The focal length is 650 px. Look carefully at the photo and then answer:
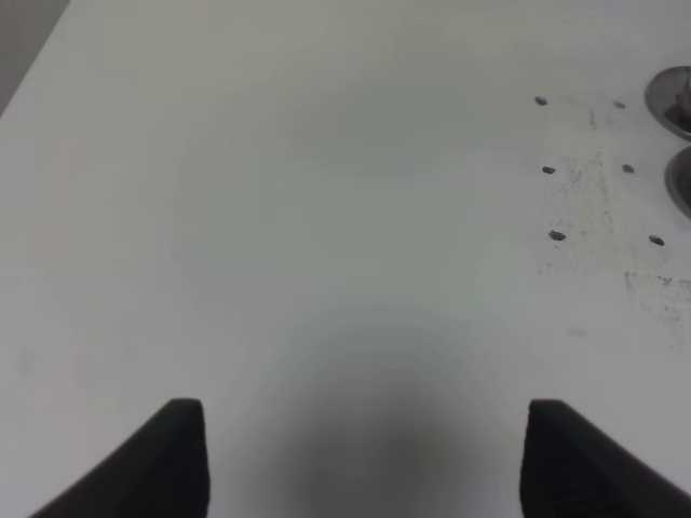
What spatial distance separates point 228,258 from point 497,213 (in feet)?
0.624

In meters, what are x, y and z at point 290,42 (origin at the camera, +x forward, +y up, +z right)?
(0.564, 0.189, -0.052)

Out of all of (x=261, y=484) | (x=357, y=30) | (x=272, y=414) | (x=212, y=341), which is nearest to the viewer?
(x=261, y=484)

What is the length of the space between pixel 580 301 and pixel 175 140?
0.307 meters

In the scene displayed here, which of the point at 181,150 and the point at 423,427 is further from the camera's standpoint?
the point at 181,150

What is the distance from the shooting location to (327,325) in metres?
0.402

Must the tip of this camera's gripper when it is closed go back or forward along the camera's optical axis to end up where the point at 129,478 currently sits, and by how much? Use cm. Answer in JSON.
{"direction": "back", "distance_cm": 3.4}

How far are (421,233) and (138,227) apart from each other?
0.623 ft

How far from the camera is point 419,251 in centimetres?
44.0

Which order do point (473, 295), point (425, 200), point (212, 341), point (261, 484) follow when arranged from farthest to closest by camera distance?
1. point (425, 200)
2. point (473, 295)
3. point (212, 341)
4. point (261, 484)

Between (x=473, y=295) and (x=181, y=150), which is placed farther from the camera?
(x=181, y=150)

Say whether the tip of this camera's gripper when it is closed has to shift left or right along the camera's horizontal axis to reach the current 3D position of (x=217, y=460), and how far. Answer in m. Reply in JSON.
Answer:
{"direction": "left", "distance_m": 0.025}

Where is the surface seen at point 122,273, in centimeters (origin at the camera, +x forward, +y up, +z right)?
(41.5, -0.7, -14.4)

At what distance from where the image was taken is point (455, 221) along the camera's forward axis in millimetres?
458

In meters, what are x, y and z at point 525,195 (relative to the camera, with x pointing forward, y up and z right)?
(0.476, 0.049, 0.126)

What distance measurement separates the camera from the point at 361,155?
48.9 cm

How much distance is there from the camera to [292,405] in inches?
14.57

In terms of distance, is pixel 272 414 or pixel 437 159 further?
pixel 437 159

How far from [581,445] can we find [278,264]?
1.109ft

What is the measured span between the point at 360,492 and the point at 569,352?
0.511 feet

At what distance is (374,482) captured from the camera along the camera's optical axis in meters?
0.348

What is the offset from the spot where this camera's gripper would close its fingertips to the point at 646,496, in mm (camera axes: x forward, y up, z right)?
(-37, 0, 35)

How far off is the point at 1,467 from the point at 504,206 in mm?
349

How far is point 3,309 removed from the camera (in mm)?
395

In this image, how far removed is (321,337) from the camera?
39.7 centimetres

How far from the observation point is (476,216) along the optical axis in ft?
1.514

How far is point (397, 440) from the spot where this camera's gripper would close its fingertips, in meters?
0.249
